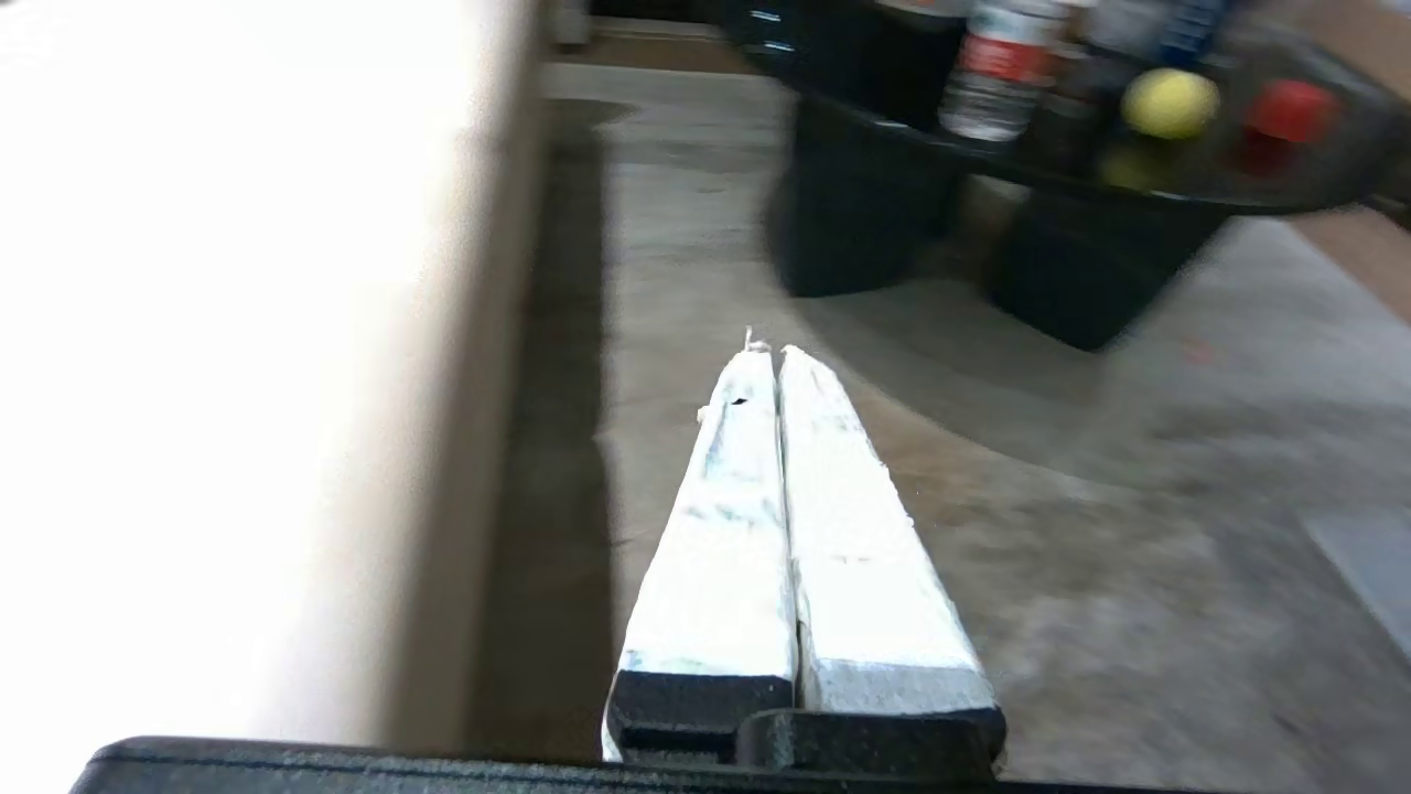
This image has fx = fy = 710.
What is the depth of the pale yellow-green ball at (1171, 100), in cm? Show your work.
True size ≈ 6.6 cm
Edge pixels: (1163, 138), (1178, 71)
Apparent size = √((1178 − 1163)² + (138 − 71)²) = 69 px
Depth = focal length × true size ÷ apparent size = 710 × 6.6 ÷ 69 = 67.9 cm
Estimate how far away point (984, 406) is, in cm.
107.1
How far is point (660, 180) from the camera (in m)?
1.43
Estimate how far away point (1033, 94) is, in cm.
67.5
